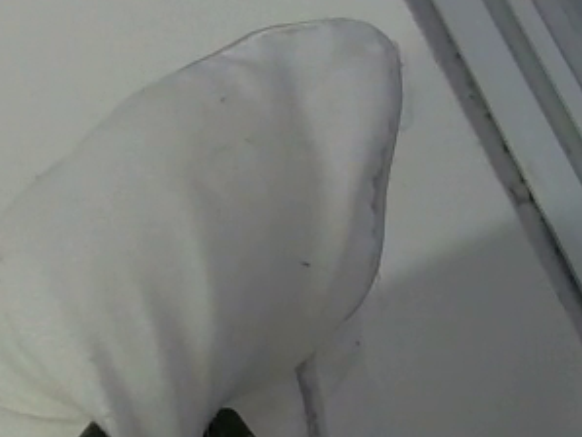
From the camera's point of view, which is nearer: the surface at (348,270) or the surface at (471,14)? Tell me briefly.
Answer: The surface at (348,270) is nearer the lens.
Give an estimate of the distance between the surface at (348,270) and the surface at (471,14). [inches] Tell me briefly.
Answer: That's roughly 11.4 inches.
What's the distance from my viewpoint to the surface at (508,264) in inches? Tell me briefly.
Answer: Roughly 14.4 inches from the viewpoint.
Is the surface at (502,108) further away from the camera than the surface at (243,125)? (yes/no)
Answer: yes
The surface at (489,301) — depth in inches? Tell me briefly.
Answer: Maybe 14.3 inches.
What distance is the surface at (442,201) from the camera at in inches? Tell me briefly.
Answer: Estimated at 15.1 inches.
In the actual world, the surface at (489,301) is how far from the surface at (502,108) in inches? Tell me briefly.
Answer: Around 3.8 inches, point to point.
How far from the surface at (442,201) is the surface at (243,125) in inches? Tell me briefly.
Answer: Just about 9.1 inches.
